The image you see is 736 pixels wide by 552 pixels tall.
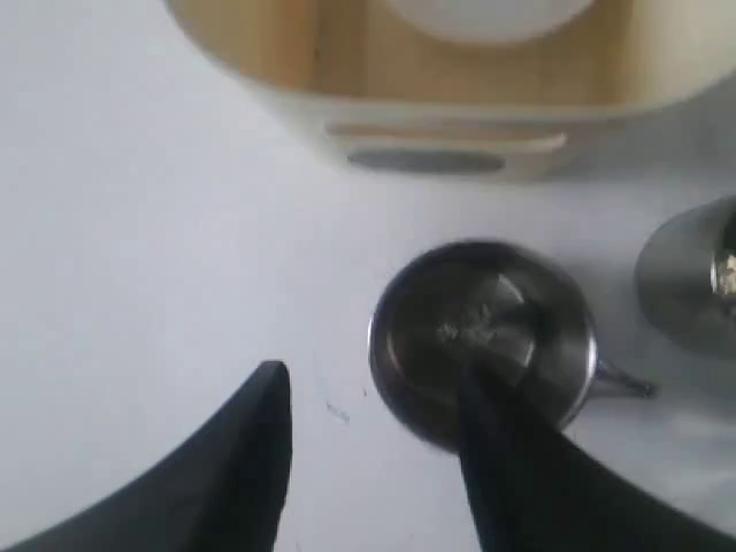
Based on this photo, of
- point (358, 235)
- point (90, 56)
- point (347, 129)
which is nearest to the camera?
point (347, 129)

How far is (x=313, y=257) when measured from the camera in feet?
1.001

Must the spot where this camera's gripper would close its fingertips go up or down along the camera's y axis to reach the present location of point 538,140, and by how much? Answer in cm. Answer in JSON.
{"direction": "up", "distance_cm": 7.1}

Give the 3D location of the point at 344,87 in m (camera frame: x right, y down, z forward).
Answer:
(-0.012, -0.091, 0.319)

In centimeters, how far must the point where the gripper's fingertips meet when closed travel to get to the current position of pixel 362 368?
17.8

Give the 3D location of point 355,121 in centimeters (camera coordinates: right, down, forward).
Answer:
(-0.3, -4.4, 19.2)

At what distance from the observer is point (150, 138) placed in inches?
12.64

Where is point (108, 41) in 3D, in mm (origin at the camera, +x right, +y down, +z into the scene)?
(-149, -121, 331)

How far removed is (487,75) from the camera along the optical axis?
31.4 cm

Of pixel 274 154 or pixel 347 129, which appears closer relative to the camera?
pixel 347 129

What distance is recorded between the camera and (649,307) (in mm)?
280

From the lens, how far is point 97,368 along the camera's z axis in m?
0.304

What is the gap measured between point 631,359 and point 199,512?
270mm

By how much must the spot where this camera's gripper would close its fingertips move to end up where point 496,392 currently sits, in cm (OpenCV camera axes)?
(2.2, -0.6, -1.8)

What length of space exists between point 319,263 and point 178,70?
5.46 inches

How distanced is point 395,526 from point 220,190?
197 millimetres

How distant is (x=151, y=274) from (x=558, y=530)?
11.14 inches

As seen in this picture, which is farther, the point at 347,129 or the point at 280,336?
the point at 280,336

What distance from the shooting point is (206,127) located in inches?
12.59

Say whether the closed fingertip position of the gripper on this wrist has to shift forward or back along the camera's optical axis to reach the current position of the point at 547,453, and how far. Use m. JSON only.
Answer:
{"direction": "back", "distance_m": 0.039}

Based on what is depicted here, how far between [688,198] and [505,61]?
120mm

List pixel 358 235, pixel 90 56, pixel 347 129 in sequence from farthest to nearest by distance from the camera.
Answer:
pixel 90 56 → pixel 358 235 → pixel 347 129

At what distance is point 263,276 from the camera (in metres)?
0.305

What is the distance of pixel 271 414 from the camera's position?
3.90 inches

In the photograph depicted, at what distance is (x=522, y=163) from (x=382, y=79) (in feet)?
0.381

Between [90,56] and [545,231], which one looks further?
[90,56]

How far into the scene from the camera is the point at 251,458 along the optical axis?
0.086 metres
